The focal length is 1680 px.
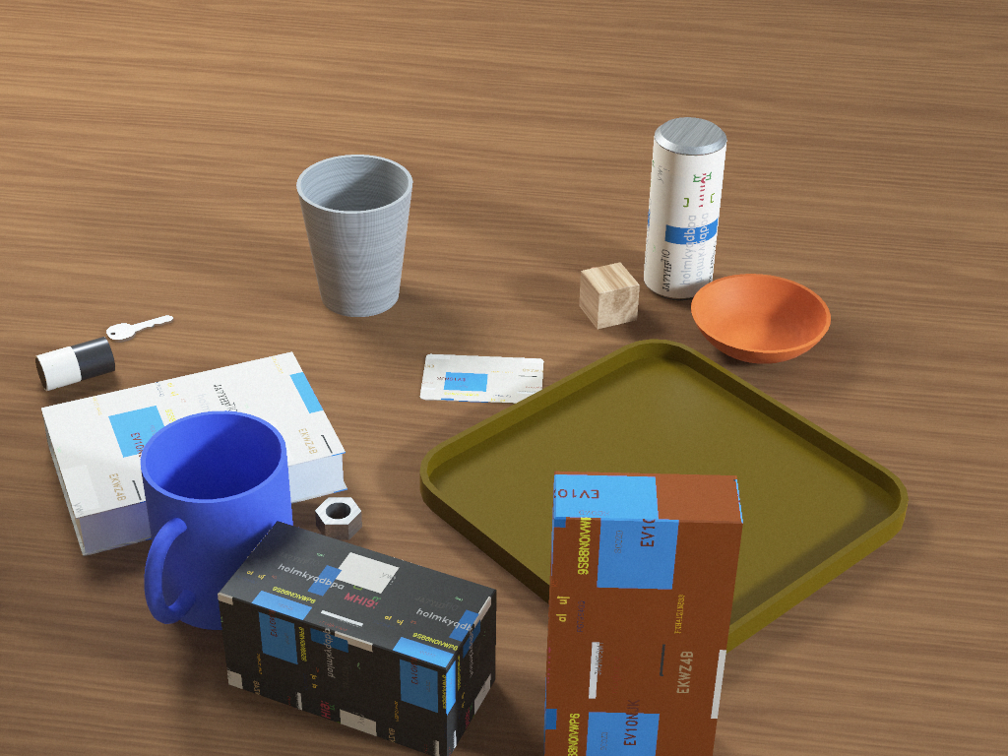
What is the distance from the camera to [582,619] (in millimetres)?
852

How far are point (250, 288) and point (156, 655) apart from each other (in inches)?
15.21

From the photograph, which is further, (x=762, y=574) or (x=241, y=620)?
(x=762, y=574)

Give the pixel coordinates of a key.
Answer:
(130, 331)

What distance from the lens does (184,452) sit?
3.339 feet

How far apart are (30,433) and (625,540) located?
0.511 m

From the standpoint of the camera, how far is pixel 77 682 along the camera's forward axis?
971mm

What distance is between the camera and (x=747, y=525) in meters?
1.083

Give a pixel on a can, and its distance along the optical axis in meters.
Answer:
(683, 207), 1.238 meters

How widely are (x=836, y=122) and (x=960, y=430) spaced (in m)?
0.447

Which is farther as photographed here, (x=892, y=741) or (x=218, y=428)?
(x=218, y=428)

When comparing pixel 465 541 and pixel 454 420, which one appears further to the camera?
pixel 454 420

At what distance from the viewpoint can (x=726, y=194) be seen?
142.1cm

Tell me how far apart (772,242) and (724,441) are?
10.58 inches

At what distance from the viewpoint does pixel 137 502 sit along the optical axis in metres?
1.048

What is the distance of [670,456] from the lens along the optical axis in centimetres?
113.7

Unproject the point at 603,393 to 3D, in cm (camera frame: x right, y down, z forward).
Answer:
(7.1, 1.1, 119.3)

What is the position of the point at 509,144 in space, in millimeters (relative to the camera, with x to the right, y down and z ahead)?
(5, -207, 1486)

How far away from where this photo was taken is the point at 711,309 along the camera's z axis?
1258 mm
